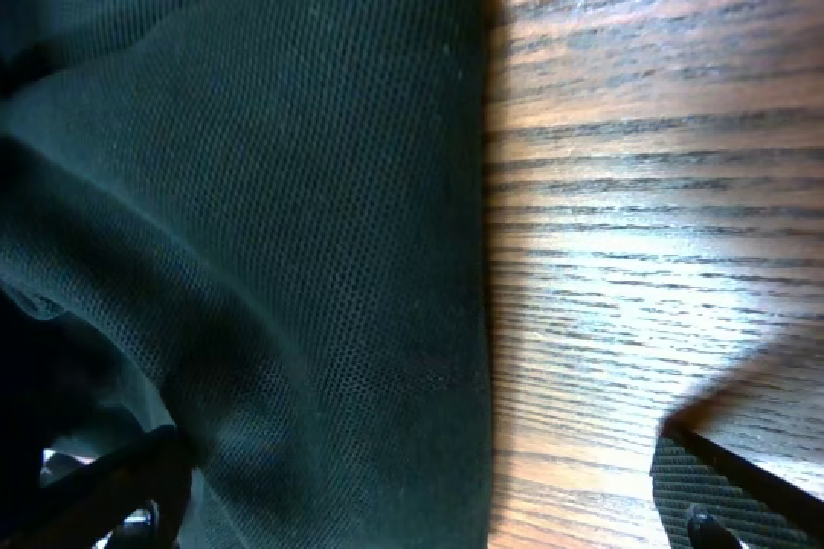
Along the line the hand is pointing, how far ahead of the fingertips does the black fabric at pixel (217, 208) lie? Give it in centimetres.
0.7cm
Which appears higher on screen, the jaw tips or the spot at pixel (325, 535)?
the jaw tips
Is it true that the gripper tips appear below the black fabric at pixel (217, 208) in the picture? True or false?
true
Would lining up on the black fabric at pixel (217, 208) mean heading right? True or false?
false
